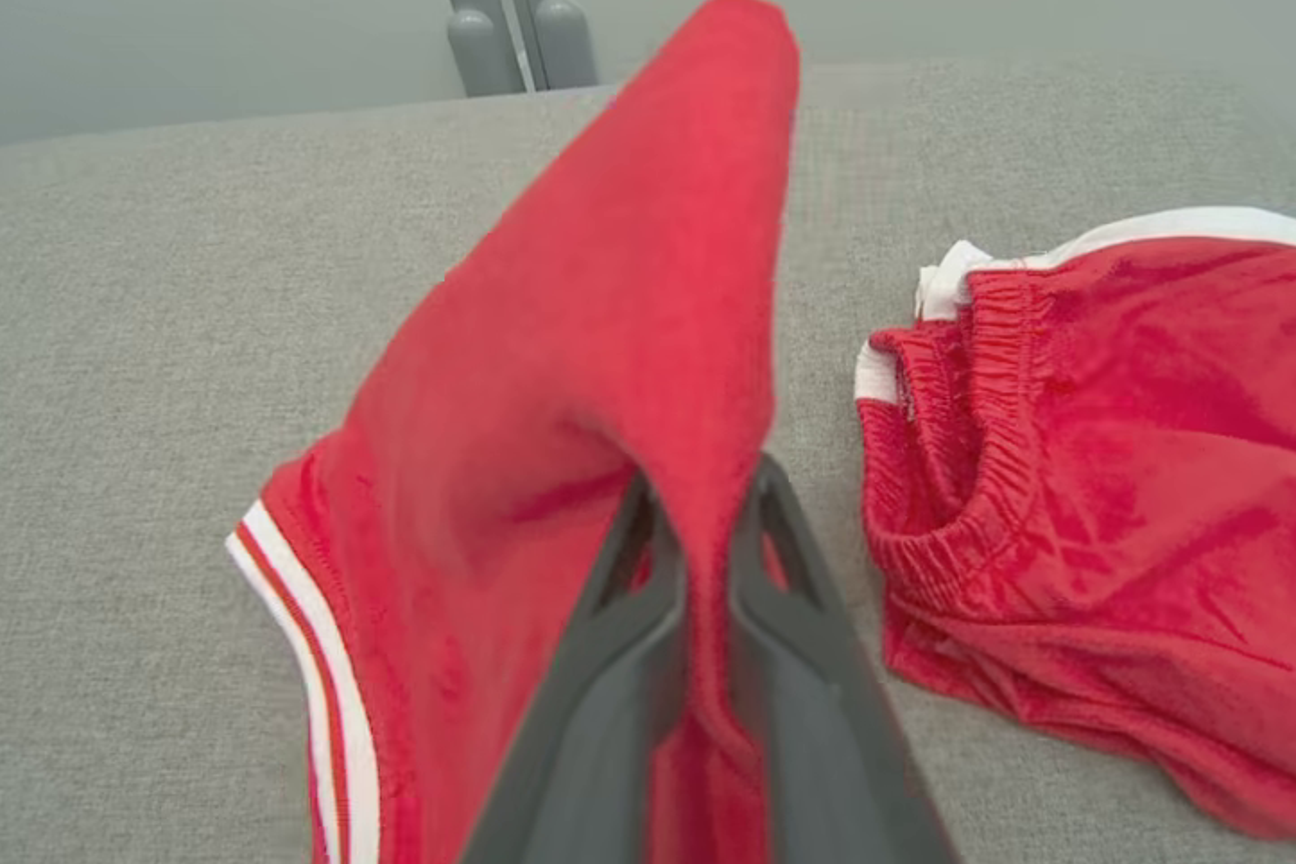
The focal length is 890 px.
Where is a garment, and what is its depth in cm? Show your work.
Location: (1155, 506)
Opposite edges: (1119, 224), (1207, 809)
Apparent span = sqrt((1207 - 1119)^2 + (809 - 224)^2) = 592 px
Real span ≈ 16.3 cm
Distance = focal length * real span / apparent span = 890 * 16.3 / 592 = 24.5 cm
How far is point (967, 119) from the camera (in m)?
0.40
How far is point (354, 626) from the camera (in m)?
0.25
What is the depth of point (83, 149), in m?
0.44
